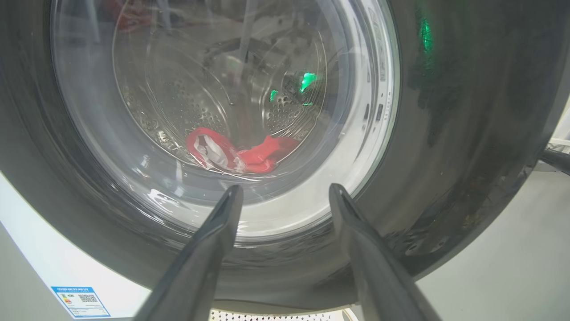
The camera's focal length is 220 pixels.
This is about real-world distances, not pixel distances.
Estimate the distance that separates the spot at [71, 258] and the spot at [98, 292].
about 98 millimeters
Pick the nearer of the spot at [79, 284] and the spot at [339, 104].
the spot at [339, 104]
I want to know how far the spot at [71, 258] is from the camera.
about 325 millimeters
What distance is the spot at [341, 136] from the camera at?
about 317 millimeters
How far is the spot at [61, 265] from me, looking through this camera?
about 330 millimeters
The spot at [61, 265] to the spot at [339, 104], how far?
about 497 millimeters
